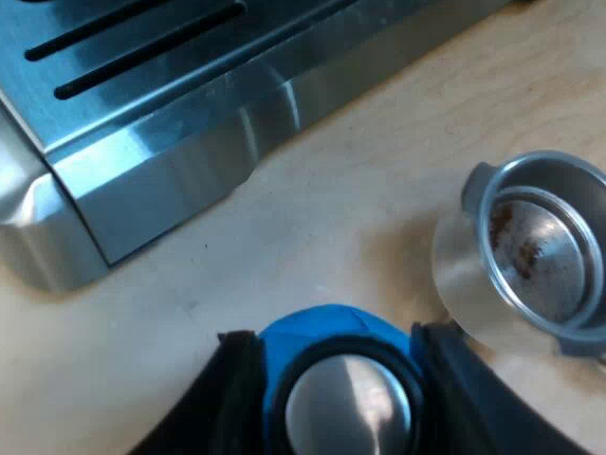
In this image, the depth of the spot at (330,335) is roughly 10.3 cm.
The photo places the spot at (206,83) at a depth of 19.8 cm.
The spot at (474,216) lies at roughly 18.2 cm from the camera.
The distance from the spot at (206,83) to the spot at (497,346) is 12.0 cm.
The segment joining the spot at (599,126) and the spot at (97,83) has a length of 21.8 cm.
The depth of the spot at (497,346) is 19.4 cm.
